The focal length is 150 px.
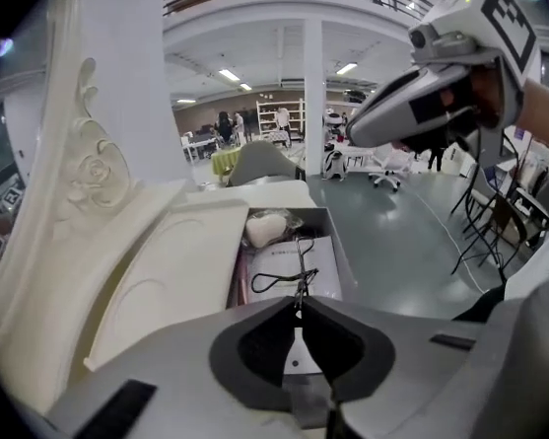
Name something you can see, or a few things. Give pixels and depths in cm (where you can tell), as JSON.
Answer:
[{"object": "black eyelash curler", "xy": [302, 274]}, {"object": "white sponge", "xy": [265, 230], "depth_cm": 20.4}]

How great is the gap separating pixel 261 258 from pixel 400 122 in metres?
0.202

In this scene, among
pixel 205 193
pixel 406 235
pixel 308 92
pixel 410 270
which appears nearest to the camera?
pixel 205 193

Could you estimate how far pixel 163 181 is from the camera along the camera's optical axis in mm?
401

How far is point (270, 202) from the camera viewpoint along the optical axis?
0.351m

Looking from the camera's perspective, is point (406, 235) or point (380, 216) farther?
point (380, 216)

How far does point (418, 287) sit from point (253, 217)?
1259mm

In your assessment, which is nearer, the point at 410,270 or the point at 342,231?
the point at 410,270

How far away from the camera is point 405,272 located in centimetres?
83.7

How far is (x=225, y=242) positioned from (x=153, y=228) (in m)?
0.153

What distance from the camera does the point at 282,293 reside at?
15.8cm

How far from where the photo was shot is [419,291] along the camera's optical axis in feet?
2.286

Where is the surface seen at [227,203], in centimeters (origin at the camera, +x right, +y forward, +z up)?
(-7.2, 22.5, 2.4)

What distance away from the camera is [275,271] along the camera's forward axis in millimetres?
179

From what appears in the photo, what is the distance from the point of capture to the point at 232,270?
14.4 centimetres

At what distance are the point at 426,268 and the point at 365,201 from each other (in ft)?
3.343

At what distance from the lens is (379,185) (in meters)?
1.896

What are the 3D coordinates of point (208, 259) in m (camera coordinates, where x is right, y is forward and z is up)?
(-0.071, 0.151, -0.043)
